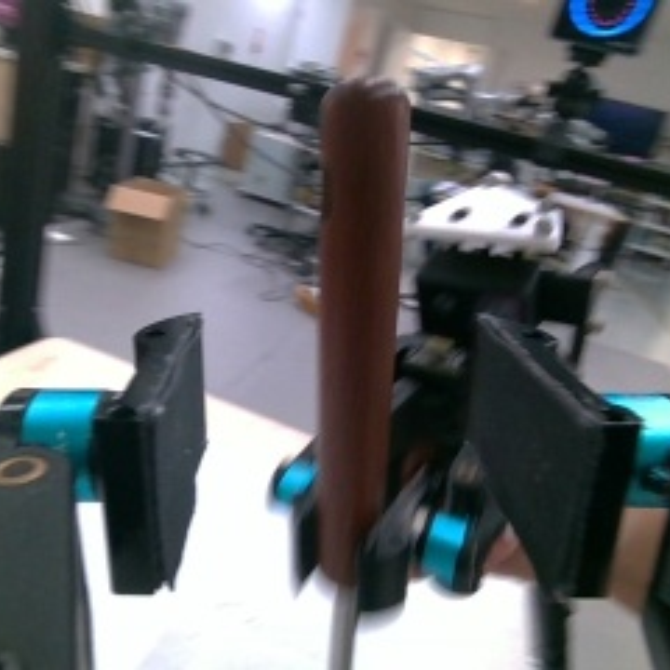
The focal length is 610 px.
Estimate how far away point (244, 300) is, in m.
2.975
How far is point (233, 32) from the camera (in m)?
4.090
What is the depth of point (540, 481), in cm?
8.0
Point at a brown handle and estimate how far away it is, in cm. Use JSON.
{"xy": [367, 107], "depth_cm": 9.2}
